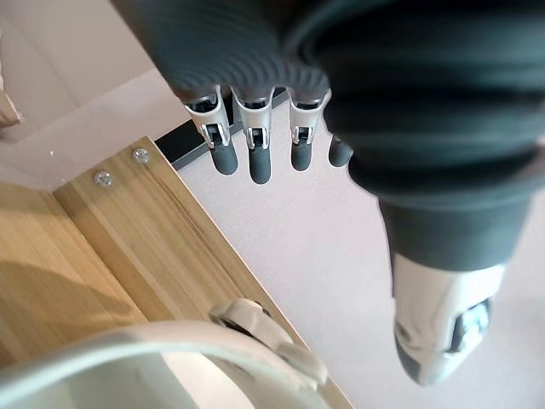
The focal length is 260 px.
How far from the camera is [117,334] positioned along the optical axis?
0.07 metres

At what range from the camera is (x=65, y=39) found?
20.8cm

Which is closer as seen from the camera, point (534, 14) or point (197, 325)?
point (534, 14)

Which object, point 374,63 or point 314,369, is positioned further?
point 314,369

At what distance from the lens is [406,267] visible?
0.05 metres

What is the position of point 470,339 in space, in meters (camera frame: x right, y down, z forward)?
(0.036, 0.024, 0.049)

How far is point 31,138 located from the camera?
168 millimetres

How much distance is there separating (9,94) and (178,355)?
234 mm

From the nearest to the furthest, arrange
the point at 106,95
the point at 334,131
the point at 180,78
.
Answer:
the point at 334,131 → the point at 180,78 → the point at 106,95

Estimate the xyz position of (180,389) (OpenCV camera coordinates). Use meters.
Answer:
(-0.045, 0.080, 0.115)

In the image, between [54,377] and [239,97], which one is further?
[239,97]

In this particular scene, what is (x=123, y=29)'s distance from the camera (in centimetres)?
22.3

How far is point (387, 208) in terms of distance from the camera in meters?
0.05

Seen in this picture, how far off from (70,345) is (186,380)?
7.0 cm

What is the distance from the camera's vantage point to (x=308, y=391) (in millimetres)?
65

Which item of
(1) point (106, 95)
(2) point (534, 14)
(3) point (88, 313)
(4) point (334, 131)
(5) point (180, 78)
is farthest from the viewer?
(1) point (106, 95)

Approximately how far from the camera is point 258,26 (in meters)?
0.05

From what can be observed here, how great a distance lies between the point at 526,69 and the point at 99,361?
0.342 ft

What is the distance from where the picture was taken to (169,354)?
0.12 m

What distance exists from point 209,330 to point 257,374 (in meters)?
0.02

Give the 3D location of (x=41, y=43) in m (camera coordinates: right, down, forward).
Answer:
(-0.192, -0.135, 0.202)

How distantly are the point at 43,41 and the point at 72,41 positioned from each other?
0.070ft
